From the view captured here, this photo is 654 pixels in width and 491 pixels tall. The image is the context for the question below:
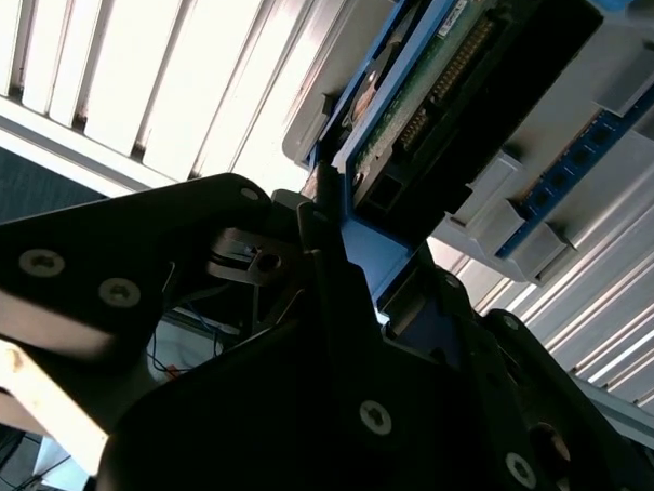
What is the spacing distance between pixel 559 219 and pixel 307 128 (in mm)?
181

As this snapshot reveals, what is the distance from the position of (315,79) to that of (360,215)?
0.153 metres

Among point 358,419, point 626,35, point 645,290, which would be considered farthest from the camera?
point 645,290

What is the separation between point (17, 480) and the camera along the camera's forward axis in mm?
1880

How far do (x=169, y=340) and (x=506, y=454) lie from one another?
1374 mm

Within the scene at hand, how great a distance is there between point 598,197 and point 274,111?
220 mm

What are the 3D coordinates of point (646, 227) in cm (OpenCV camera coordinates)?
(22.4, -1.3, 29.5)

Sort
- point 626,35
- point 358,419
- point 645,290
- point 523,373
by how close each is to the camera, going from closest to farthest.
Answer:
point 358,419, point 523,373, point 626,35, point 645,290

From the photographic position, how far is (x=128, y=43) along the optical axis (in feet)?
0.809

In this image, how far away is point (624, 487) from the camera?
0.254 ft

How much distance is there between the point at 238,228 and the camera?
10.3 centimetres

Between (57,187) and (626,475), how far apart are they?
1325 mm

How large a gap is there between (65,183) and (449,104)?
1257 mm

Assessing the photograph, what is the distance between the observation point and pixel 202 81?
0.257m

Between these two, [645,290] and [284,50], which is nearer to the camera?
[284,50]

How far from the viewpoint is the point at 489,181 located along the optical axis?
0.268 m

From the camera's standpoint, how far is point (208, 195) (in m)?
0.102

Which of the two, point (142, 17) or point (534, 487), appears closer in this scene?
point (534, 487)

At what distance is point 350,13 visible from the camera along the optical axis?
0.230 metres

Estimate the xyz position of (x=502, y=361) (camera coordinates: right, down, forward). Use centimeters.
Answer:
(3.7, 2.4, 8.9)

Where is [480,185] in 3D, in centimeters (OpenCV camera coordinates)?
(9.7, -3.8, 27.0)

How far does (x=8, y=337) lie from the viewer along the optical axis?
6.6 centimetres
